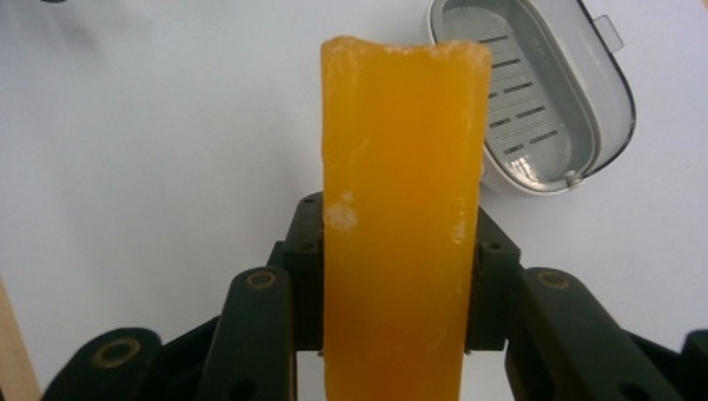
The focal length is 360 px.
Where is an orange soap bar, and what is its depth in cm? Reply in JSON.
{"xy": [404, 101], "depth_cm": 6.7}
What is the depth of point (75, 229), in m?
0.21
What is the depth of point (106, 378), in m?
0.05
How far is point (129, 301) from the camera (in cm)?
20.7
